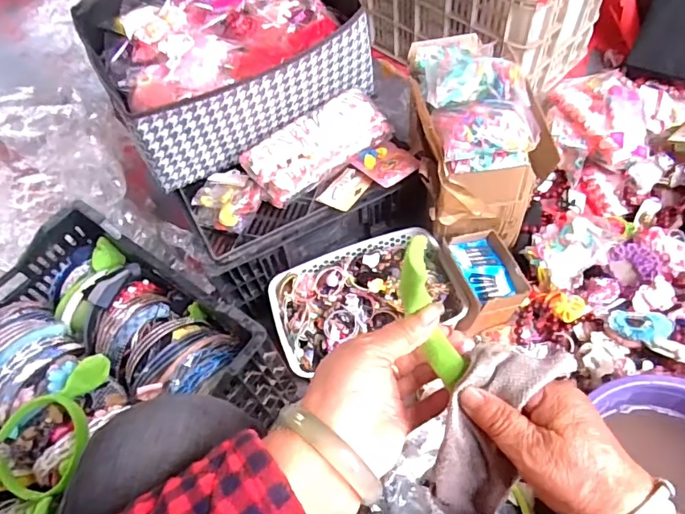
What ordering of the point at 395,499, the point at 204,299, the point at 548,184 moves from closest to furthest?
the point at 395,499
the point at 204,299
the point at 548,184

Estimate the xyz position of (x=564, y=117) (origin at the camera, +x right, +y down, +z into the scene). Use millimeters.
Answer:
(457, -287, 995)

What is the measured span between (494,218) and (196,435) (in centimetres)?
60.9

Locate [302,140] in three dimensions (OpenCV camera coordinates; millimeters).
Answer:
(-61, -181, 766)

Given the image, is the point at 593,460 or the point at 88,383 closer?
the point at 593,460

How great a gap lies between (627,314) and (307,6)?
74.2cm

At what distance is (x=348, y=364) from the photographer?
0.298 m

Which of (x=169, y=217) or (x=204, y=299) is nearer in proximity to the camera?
(x=204, y=299)

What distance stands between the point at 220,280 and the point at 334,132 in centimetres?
29.4

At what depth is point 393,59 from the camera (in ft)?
4.123

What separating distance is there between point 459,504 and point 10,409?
61.9 centimetres

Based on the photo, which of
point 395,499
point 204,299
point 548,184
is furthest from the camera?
point 548,184

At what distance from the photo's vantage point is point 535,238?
89.5cm

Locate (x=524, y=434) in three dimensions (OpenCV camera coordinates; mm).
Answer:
(104, 101, 277)

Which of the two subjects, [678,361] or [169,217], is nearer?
[678,361]

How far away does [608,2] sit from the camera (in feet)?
3.794

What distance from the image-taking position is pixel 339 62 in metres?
0.776

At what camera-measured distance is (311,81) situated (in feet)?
2.546

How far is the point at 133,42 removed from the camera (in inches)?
31.21

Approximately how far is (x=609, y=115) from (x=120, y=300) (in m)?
0.938

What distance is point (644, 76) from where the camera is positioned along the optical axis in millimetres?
1172

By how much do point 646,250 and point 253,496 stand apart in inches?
33.31

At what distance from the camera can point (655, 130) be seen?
0.967 meters
